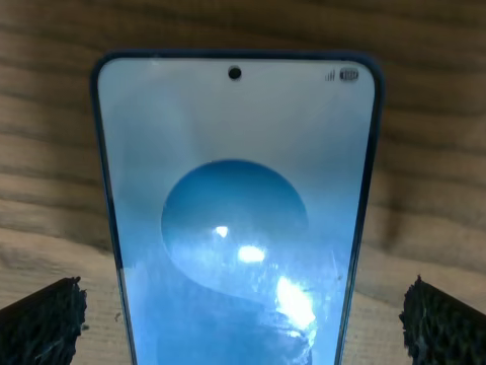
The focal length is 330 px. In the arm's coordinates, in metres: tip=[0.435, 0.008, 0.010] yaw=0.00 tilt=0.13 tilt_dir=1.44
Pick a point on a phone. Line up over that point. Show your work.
Phone: pixel (238, 130)
Spot straight below the gripper: (242, 278)
Error right in the image: about -0.001 m
Error up in the image: about 0.047 m
Image right, in the arm's axes = (cos(yaw), sin(yaw)) = (cos(0.00), sin(0.00)) = (1.000, 0.000)
Image up, in the arm's axes = (-sin(yaw), cos(yaw)) = (0.000, 1.000)
Move = error right * image right + error up * image up = -0.001 * (1.000, 0.000) + 0.047 * (0.000, 1.000) = (-0.001, 0.047) m
Target = tip + move = (0.435, 0.008) + (-0.001, 0.047) = (0.434, 0.055) m
Distance to move = sqrt((-0.001)^2 + 0.047^2) = 0.047 m
Lined up before moving (within 0.02 m)? 0.047 >= 0.02, so no
